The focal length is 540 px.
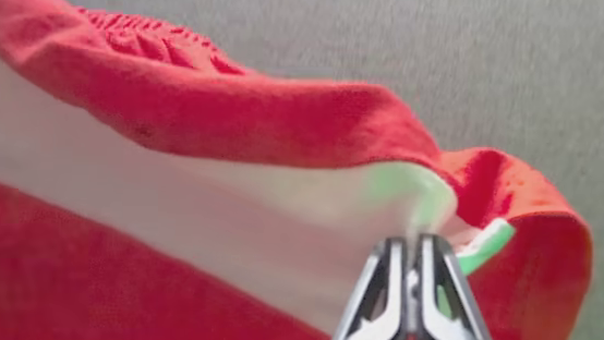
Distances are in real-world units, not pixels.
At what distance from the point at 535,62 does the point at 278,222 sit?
0.131 meters

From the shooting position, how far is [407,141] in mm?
108

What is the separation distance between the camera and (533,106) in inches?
7.30

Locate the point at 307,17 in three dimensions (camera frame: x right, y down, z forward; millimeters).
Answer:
(3, -61, 224)

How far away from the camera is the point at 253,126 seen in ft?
0.373

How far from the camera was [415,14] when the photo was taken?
0.708ft

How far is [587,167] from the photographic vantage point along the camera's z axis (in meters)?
0.171

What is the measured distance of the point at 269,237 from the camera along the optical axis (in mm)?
122

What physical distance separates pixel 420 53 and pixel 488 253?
11.9 cm

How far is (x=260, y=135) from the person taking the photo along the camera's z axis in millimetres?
114

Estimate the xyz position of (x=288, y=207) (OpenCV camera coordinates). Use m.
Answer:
(-0.003, 0.008, 0.116)

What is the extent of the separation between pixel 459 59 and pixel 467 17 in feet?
0.071

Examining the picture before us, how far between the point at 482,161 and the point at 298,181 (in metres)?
0.042

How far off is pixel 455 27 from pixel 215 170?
0.429 ft

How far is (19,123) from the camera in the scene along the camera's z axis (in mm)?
144

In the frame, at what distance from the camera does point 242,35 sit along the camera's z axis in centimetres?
22.5

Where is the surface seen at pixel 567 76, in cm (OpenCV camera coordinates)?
(9.8, -3.5, 18.9)
